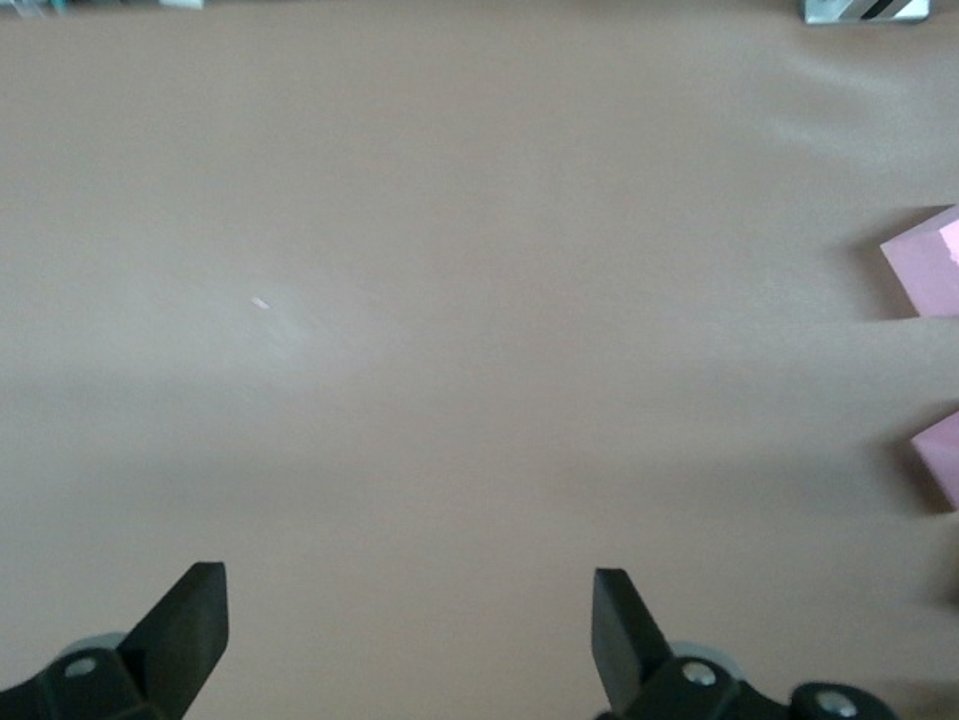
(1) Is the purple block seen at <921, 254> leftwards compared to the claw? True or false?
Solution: false
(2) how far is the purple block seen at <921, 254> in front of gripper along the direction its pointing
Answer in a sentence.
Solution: The approach depth from the fingertips to the purple block seen at <921, 254> is about 25.8 centimetres.
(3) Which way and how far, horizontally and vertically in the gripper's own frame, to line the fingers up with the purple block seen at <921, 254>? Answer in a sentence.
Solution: To line the gripper up with the purple block seen at <921, 254> in its own frame, it should move 32.3 centimetres to the right and 11.4 centimetres up.
